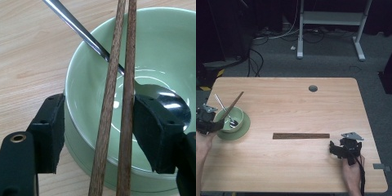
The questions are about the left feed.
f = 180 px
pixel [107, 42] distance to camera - 15 cm.
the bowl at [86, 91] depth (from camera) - 15 cm.
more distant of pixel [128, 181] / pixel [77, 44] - Pixel [77, 44].
